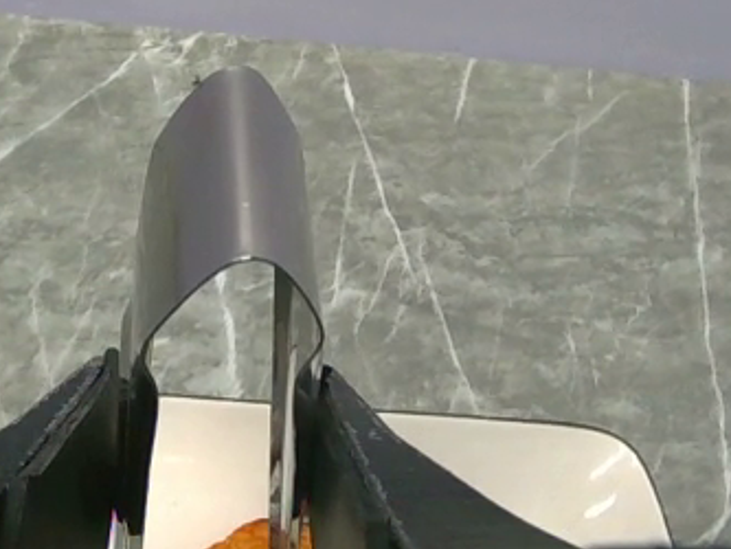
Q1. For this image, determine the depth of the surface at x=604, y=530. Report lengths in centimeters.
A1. approx. 36.7 centimeters

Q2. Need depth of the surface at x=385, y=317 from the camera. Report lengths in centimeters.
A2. approx. 43.3 centimeters

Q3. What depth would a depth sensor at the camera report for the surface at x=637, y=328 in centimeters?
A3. approx. 46.7 centimeters

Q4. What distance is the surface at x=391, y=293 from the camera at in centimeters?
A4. approx. 44.2 centimeters

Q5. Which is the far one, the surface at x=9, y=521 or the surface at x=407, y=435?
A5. the surface at x=407, y=435

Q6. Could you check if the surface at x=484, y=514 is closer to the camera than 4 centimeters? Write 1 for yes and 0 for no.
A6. 0

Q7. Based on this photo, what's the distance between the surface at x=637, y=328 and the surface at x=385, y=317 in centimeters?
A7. approx. 13.5 centimeters

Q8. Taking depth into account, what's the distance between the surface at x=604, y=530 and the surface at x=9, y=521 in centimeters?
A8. approx. 32.8 centimeters

